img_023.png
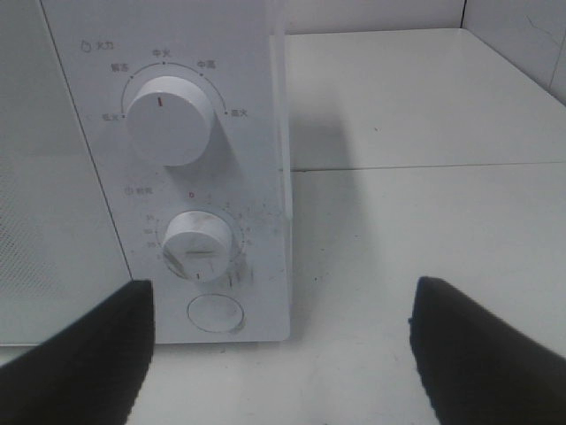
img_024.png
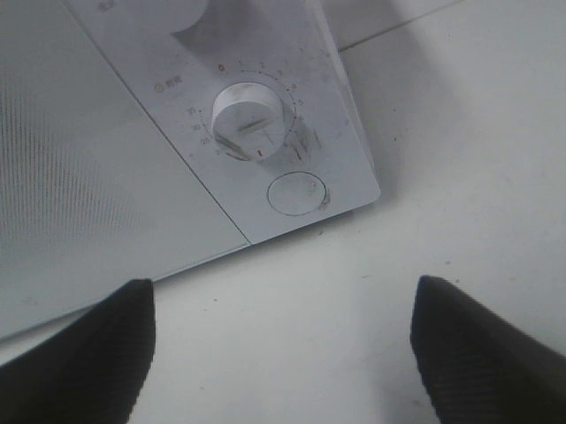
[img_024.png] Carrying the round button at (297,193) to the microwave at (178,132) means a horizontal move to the left in the frame.
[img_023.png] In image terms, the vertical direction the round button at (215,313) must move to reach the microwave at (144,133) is up.
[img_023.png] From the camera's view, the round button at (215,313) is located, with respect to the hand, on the left.
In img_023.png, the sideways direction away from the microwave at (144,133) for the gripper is right.
